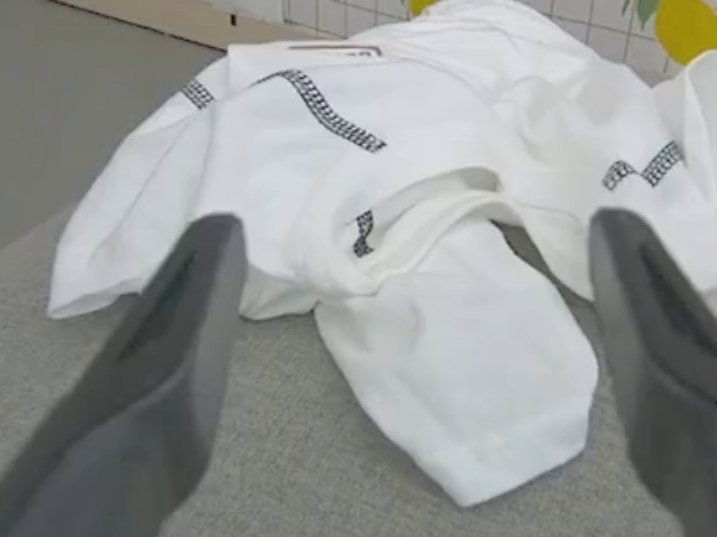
In camera coordinates, the garment at pixel <495, 173> has a depth of 34 cm.
In camera coordinates, the surface at <602, 475> has a depth of 28 cm.
In camera coordinates, the surface at <119, 103> has a depth of 128 cm.
In camera coordinates, the surface at <0, 51> has a depth of 143 cm.
In camera coordinates, the surface at <247, 144> has a depth of 32 cm.
In camera coordinates, the surface at <584, 178> has a depth of 33 cm.
In the depth comparison of the surface at <374, 500> and the surface at <399, 250>, the closer one is the surface at <374, 500>.
Going straight from the surface at <247, 144> to the garment at pixel <495, 173> covers 10 cm.
